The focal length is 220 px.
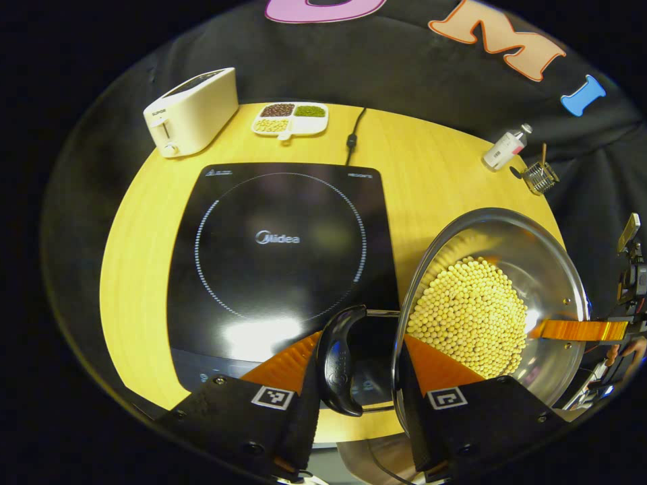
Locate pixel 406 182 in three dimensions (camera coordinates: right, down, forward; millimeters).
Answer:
(149, -128, 359)

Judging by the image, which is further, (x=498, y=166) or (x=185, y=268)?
(x=498, y=166)

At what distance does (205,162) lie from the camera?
0.339 metres

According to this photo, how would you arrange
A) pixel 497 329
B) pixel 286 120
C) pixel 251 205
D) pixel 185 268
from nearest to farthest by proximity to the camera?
pixel 497 329 → pixel 185 268 → pixel 251 205 → pixel 286 120

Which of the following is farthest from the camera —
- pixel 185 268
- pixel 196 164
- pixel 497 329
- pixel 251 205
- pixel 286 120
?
pixel 286 120

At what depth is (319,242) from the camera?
0.241 m

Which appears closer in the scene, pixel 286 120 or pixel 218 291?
pixel 218 291

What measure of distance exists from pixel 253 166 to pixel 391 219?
0.749 ft

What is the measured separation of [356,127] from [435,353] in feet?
1.563

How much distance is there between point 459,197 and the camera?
0.356m

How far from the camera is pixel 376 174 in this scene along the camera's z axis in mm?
294

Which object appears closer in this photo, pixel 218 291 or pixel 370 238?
pixel 218 291

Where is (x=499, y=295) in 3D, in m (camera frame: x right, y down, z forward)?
(0.197, 0.070, 0.177)

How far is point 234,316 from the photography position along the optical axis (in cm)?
19.4

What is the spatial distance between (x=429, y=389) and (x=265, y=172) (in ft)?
1.000

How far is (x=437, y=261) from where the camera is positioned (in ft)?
0.607

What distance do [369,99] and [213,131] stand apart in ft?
1.253

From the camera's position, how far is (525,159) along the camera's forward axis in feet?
1.561

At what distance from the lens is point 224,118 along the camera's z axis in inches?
14.38

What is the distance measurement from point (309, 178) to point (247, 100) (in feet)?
1.388

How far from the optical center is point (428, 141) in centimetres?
41.6

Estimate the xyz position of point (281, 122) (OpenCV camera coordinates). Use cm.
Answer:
(-10.1, -28.3, 38.2)

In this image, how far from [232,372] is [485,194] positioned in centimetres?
56.4
